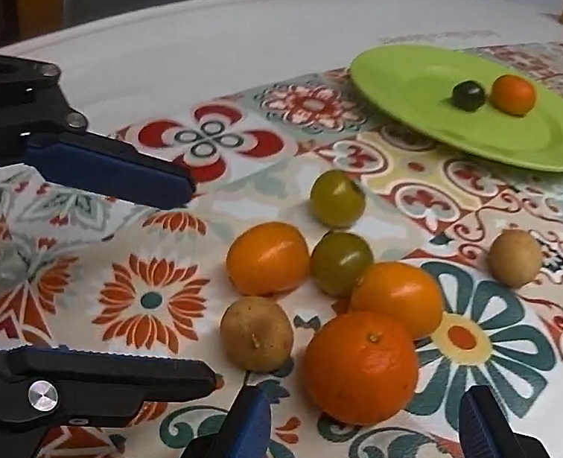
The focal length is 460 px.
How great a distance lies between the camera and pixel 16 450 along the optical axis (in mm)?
80

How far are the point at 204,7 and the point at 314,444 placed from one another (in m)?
0.565

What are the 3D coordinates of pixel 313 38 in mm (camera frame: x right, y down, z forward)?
(28, -211, 478)

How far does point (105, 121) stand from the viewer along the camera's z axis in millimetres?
314

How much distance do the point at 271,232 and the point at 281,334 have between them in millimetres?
47

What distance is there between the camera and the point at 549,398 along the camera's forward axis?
0.532 ft

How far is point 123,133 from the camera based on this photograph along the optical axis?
30.1cm

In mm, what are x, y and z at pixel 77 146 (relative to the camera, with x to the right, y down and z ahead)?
(-65, -27, 133)

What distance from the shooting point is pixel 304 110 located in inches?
13.17

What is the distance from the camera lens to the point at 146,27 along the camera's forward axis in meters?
0.488

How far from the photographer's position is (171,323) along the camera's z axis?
0.609ft

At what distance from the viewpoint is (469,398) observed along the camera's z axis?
10.6 cm

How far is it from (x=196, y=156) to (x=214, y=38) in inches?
9.40

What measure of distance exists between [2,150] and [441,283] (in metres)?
0.193

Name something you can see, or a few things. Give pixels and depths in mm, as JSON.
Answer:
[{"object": "big orange", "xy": [360, 367], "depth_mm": 140}]

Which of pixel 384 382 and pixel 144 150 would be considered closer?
pixel 384 382

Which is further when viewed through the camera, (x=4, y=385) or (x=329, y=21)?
(x=329, y=21)

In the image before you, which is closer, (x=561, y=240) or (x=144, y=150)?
(x=561, y=240)
